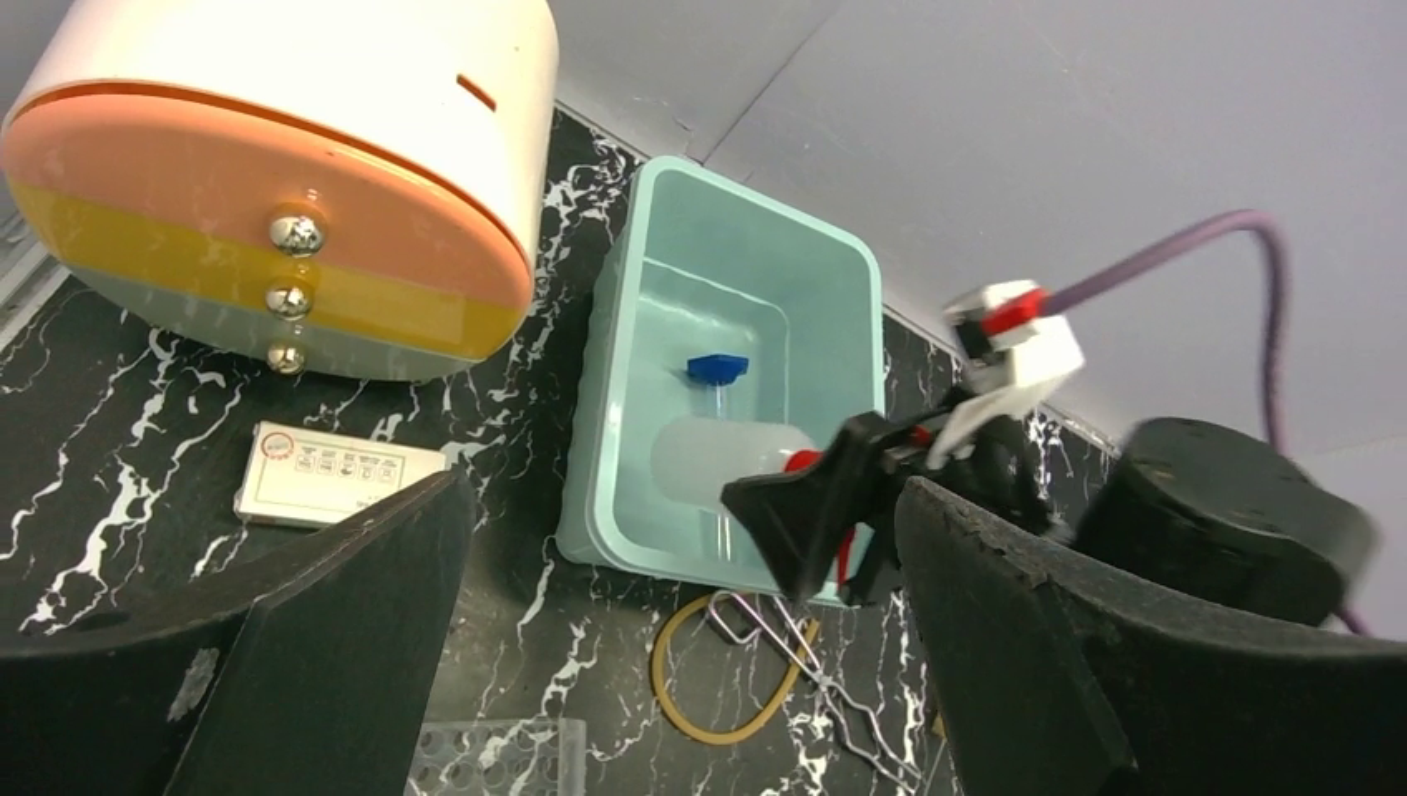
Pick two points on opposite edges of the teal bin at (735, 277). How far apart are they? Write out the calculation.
True span ~ 22.1 cm
Edges: (586, 354), (881, 402)
Apparent span = sqrt((881 - 586)**2 + (402 - 354)**2) = 299 px
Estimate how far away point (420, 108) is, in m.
0.30
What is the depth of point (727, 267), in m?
0.59
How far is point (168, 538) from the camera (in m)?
0.42
